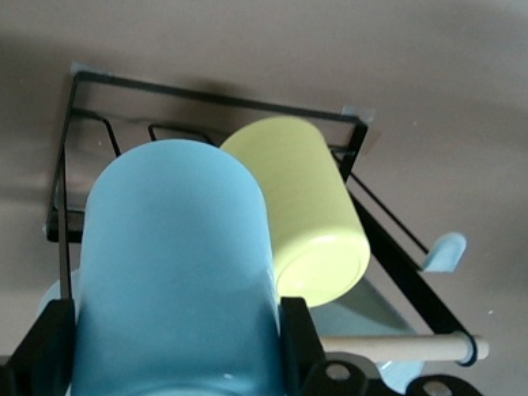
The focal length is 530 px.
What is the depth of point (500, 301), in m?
0.615
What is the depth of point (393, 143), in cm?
45.5
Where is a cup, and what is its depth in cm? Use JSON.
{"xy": [177, 323], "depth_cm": 12.9}
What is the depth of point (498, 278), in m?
0.592
